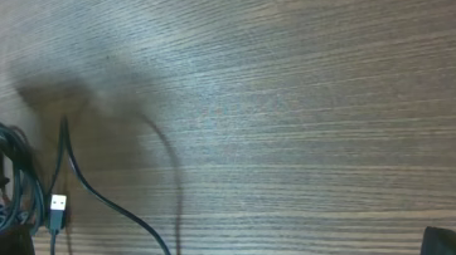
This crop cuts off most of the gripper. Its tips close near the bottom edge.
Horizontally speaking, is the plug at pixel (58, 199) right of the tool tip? No.
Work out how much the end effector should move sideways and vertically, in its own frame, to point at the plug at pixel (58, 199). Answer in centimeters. Left by 15.4 cm and down by 15.7 cm.
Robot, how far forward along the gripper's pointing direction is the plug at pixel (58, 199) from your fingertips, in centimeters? Approximately 21.5 cm.
